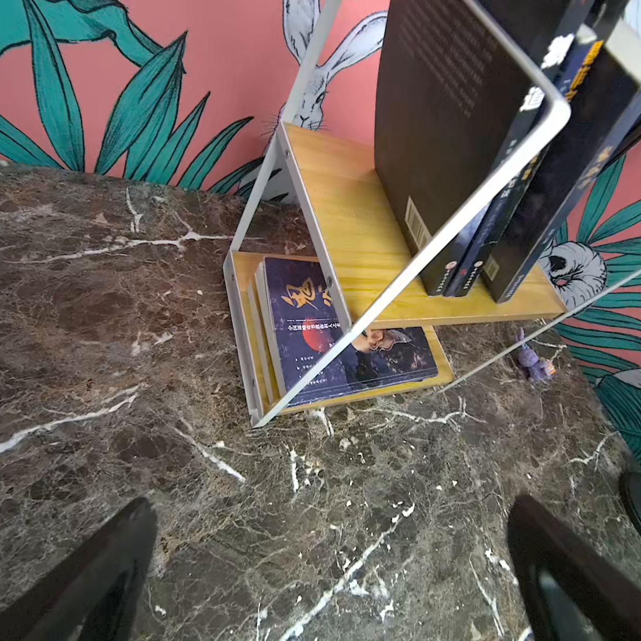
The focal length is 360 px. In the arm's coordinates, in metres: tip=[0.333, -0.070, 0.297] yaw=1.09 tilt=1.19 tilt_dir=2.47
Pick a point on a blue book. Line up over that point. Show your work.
Blue book: at (387, 357)
Where the gripper would land: (183, 585)
Gap right in the picture ≈ 0.170 m
Gap up in the picture ≈ 0.205 m
Picture right, in the arm's axes = (cos(yaw), sin(yaw)) = (cos(1.09), sin(1.09)) = (0.462, 0.887)
Picture up, in the arm's axes = (-sin(yaw), cos(yaw)) = (-0.887, 0.462)
Move = gap right × picture right + gap up × picture up = 0.170 × (0.462, 0.887) + 0.205 × (-0.887, 0.462) = (-0.103, 0.245) m
Goal = tip + move = (0.333, -0.070) + (-0.103, 0.245) = (0.230, 0.175) m
Length of the move = √((-0.103)² + 0.245²) = 0.266 m
Lined up before the move (within 0.02 m)? 0.266 ≥ 0.02, so no
